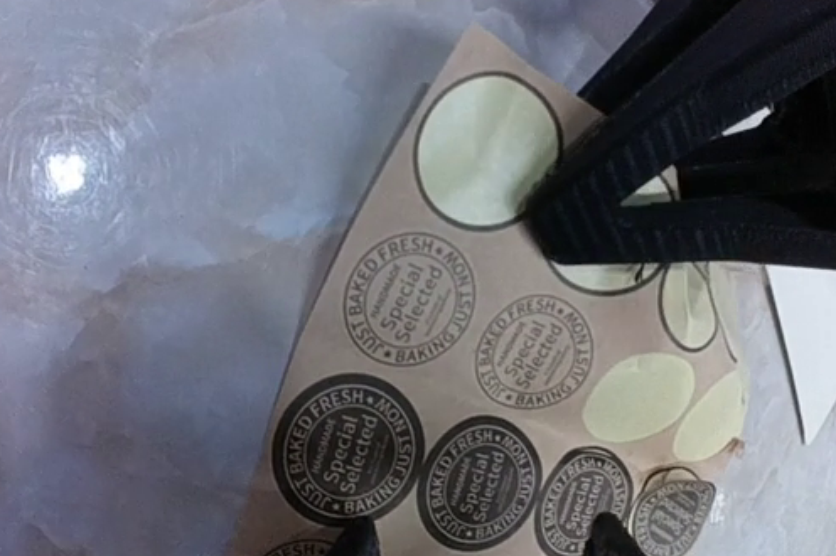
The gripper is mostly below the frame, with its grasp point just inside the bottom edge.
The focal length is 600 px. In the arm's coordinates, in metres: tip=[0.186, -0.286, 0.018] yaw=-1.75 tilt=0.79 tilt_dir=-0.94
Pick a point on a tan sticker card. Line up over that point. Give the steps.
Tan sticker card: pixel (482, 395)
Spot straight below the gripper: (447, 521)
Error right in the picture ≈ 0.008 m
Error up in the picture ≈ 0.024 m
Picture right, in the arm's axes = (cos(yaw), sin(yaw)) = (cos(-1.75), sin(-1.75)) = (-0.178, -0.984)
Picture up, in the arm's axes = (-sin(yaw), cos(yaw)) = (0.984, -0.178)
Move = error right × picture right + error up × picture up = 0.008 × (-0.178, -0.984) + 0.024 × (0.984, -0.178) = (0.022, -0.012) m
Target = tip + move = (0.186, -0.286) + (0.022, -0.012) = (0.208, -0.298) m
Distance to move = √(0.022² + (-0.012)²) = 0.025 m
Already lined up (within 0.02 m)? 0.025 ≥ 0.02, so no
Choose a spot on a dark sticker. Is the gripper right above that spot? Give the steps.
Dark sticker: pixel (348, 447)
Spot straight below the gripper: (447, 521)
Error right in the picture ≈ -0.018 m
Error up in the picture ≈ 0.017 m
Picture right, in the arm's axes = (cos(yaw), sin(yaw)) = (cos(-1.75), sin(-1.75)) = (-0.178, -0.984)
Picture up, in the arm's axes = (-sin(yaw), cos(yaw)) = (0.984, -0.178)
Move = error right × picture right + error up × picture up = -0.018 × (-0.178, -0.984) + 0.017 × (0.984, -0.178) = (0.020, 0.015) m
Target = tip + move = (0.186, -0.286) + (0.020, 0.015) = (0.206, -0.271) m
Distance to move = √(0.020² + 0.015²) = 0.025 m
Lined up (within 0.02 m)? 0.025 ≥ 0.02, so no
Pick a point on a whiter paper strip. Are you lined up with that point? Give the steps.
Whiter paper strip: pixel (828, 310)
Spot straight below the gripper: (447, 521)
Error right in the picture ≈ 0.166 m
Error up in the picture ≈ 0.031 m
Picture right, in the arm's axes = (cos(yaw), sin(yaw)) = (cos(-1.75), sin(-1.75)) = (-0.178, -0.984)
Picture up, in the arm's axes = (-sin(yaw), cos(yaw)) = (0.984, -0.178)
Move = error right × picture right + error up × picture up = 0.166 × (-0.178, -0.984) + 0.031 × (0.984, -0.178) = (0.001, -0.169) m
Target = tip + move = (0.186, -0.286) + (0.001, -0.169) = (0.187, -0.455) m
Distance to move = √(0.001² + (-0.169)²) = 0.169 m
Lined up (within 0.02 m)? 0.169 ≥ 0.02, so no
